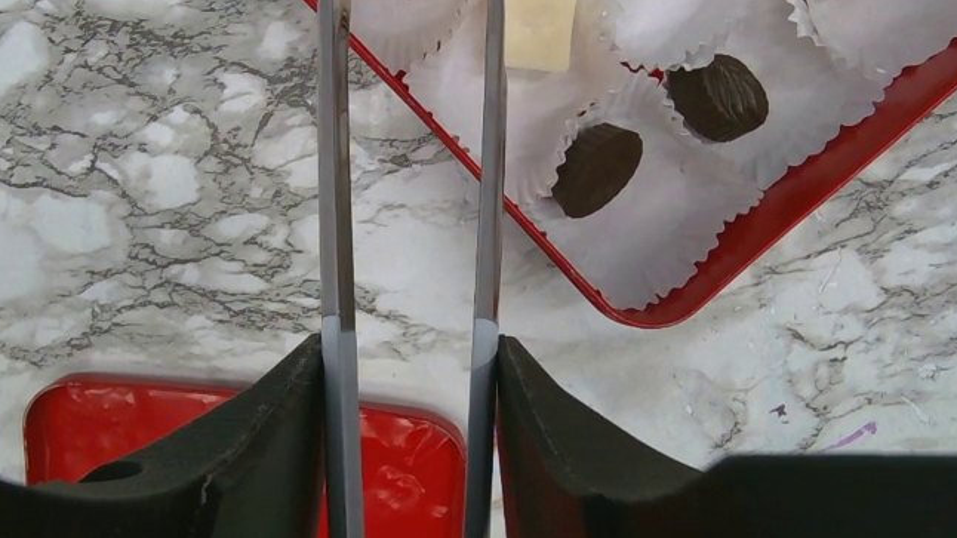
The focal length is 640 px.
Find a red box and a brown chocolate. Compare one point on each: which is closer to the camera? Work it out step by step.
Red box: pixel (925, 85), depth ~ 19.8 cm
Brown chocolate: pixel (719, 100), depth ~ 21.8 cm
Depths: 19.8 < 21.8
Closer to the camera: red box
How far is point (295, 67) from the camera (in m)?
0.239
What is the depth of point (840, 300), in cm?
25.7
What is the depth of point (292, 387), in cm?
10.8
